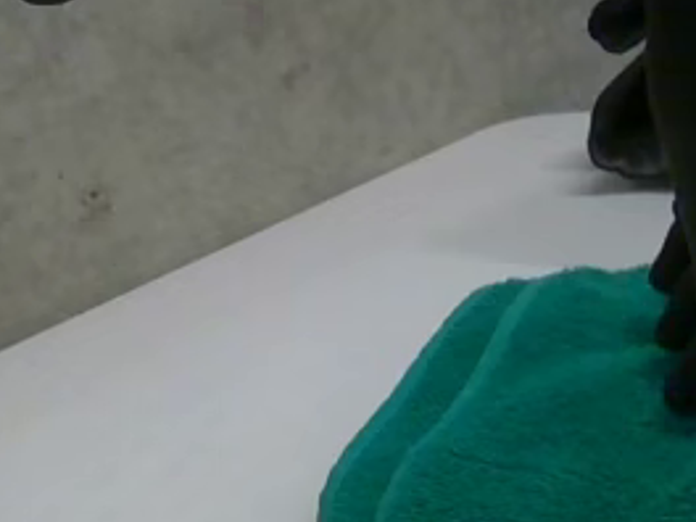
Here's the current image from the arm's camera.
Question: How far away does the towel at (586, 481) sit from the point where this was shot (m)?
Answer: 0.280 m

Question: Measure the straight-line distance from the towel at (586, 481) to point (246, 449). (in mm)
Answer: 196 mm

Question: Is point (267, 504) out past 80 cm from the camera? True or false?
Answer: false

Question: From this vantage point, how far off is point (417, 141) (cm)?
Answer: 96.0 cm

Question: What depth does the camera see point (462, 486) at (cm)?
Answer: 29.2 cm

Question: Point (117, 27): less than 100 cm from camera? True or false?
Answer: true

